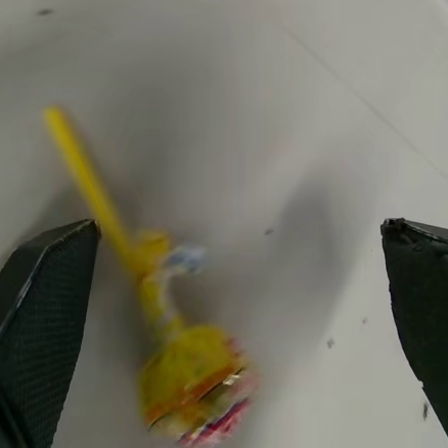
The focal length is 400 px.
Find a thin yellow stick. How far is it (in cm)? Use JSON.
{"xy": [80, 166], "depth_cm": 9.9}
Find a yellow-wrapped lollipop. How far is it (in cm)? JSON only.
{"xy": [198, 384], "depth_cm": 8.5}
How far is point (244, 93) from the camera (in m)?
0.129
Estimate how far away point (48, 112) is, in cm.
10.0
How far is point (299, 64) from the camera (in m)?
0.144
